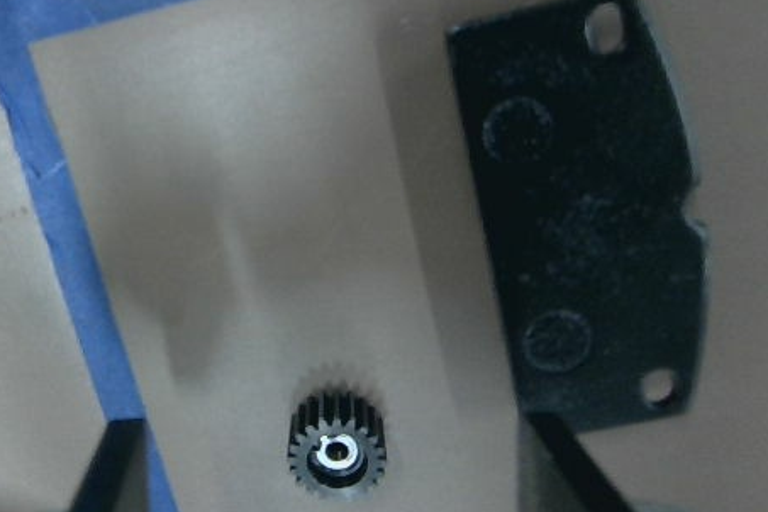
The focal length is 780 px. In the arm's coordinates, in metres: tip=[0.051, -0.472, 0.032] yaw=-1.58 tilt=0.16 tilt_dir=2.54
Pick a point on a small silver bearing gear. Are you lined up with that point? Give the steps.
Small silver bearing gear: at (338, 433)
Going straight down, the gripper lands at: (332, 366)
Offset right in the image ≈ 0.002 m
Offset up in the image ≈ -0.012 m
Image right, in the arm's axes = (cos(yaw), sin(yaw)) = (cos(-1.58), sin(-1.58)) = (-0.009, -1.000)
Image up, in the arm's axes = (-sin(yaw), cos(yaw)) = (1.000, -0.009)
Move = offset right × image right + offset up × image up = 0.002 × (-0.009, -1.000) + (-0.012) × (1.000, -0.009) = (-0.012, -0.002) m
New position = tip + move = (0.051, -0.472) + (-0.012, -0.002) = (0.039, -0.474) m
Length of the move = √((-0.012)² + (-0.002)²) = 0.012 m
Lined up (within 0.02 m)? 0.012 < 0.02, so yes
